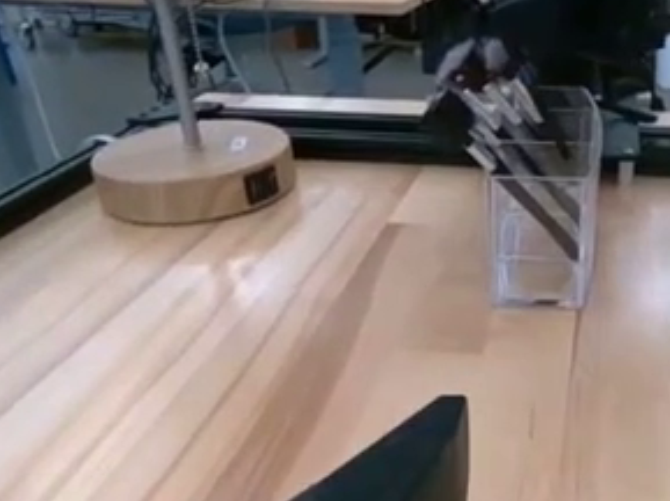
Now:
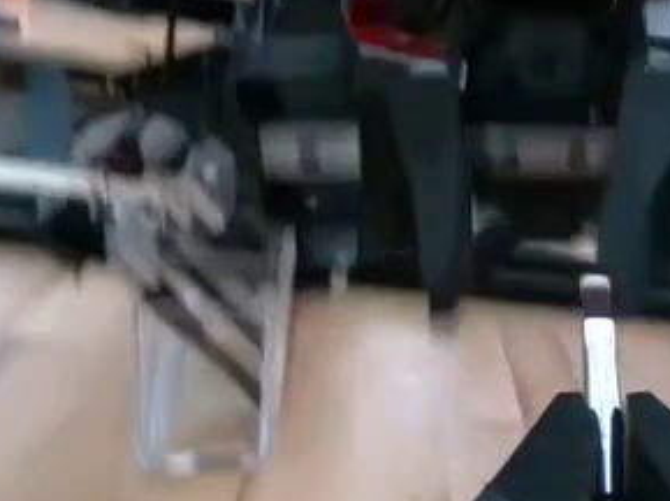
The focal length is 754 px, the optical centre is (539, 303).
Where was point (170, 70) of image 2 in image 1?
[441, 4]
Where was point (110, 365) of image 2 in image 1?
[461, 243]
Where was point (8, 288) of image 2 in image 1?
[378, 192]
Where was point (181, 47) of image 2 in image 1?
out of view
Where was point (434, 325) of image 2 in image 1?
out of view
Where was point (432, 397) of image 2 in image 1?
out of view
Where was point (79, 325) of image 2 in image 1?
[433, 216]
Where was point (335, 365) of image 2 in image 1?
[631, 239]
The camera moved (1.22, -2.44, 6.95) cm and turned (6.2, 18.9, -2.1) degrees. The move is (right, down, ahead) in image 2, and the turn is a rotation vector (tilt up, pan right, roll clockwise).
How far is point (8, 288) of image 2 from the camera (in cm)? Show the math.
In image 1: (378, 192)
Lens distortion: too large to triangulate
Depth ≈ 44.0 cm
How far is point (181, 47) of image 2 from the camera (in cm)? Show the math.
In image 1: out of view, so can't triangulate
Depth ≈ 182.9 cm
